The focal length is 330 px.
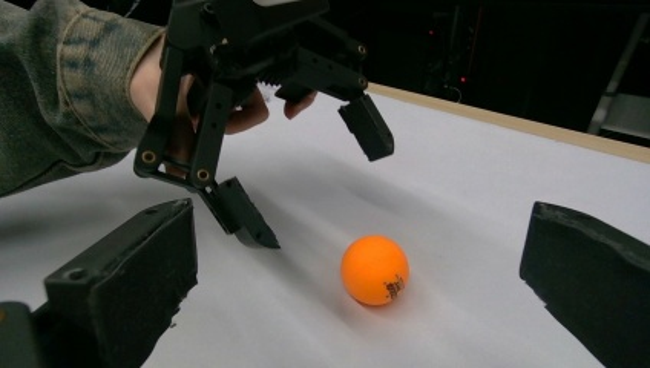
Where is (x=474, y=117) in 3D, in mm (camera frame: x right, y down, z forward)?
(216, -96, 478)

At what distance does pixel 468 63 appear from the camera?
5.305 ft

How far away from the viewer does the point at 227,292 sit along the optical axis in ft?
0.706

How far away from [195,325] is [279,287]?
54 millimetres

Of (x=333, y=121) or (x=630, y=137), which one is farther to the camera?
(x=630, y=137)

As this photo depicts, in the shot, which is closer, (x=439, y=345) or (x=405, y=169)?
(x=439, y=345)

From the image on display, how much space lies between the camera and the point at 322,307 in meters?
0.203

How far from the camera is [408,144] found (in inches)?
14.83

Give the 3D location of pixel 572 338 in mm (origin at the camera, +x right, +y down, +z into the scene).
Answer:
(135, 84, 180)

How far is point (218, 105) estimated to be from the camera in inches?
6.13

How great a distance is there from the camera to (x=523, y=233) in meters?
0.248

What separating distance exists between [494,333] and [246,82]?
0.623 ft

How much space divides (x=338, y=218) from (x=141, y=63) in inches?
6.79

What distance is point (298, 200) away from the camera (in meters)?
0.297

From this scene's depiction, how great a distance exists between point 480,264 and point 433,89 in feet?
5.233

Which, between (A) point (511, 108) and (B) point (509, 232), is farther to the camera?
(A) point (511, 108)

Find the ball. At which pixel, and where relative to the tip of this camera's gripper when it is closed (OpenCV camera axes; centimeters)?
(374,270), offset (1.9, 4.1, 6.9)

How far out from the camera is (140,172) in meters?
0.138
